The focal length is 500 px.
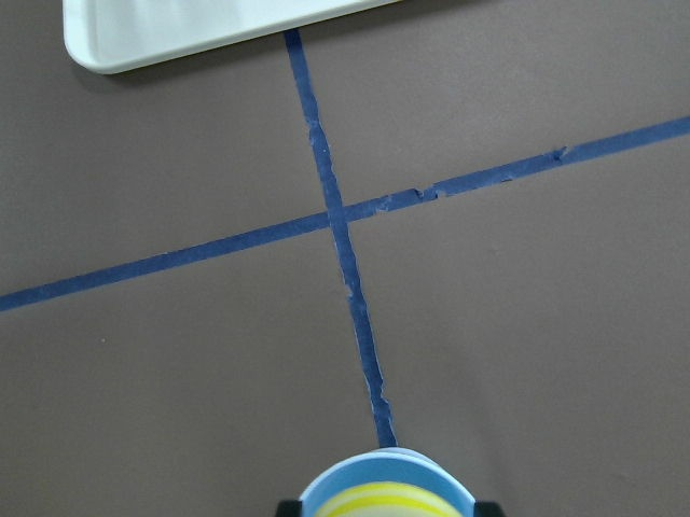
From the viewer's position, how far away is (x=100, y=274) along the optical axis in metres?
0.306

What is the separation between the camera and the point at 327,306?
11.09 inches

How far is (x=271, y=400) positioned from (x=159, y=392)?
6.6cm

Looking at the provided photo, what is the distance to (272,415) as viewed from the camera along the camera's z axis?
0.274 meters

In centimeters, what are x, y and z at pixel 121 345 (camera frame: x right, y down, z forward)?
(-13.3, 5.2, 29.4)

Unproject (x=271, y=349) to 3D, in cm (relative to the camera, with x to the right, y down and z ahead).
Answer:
(-4.2, 5.2, 28.1)

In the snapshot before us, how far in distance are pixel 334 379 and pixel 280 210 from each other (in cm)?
10.4

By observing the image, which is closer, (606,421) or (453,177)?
(606,421)

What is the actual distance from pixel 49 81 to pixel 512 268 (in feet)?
1.082

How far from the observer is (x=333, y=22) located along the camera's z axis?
32.1 centimetres

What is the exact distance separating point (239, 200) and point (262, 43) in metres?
0.108

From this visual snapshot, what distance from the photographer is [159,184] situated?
31.3 cm

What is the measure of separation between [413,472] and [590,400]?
118mm

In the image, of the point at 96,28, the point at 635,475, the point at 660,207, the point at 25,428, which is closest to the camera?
the point at 635,475

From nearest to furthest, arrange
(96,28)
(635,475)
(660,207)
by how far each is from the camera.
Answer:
(635,475) → (660,207) → (96,28)

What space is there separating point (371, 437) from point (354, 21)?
253 mm

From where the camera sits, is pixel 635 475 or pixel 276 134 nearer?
pixel 635 475

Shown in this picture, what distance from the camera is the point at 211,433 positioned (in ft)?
0.906

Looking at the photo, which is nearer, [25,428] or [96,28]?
[25,428]

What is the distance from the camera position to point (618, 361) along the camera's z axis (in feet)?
0.837

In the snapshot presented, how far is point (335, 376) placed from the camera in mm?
273

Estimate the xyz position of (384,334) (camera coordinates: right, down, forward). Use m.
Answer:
(0.021, 0.043, 0.274)

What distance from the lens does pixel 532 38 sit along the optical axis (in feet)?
0.982
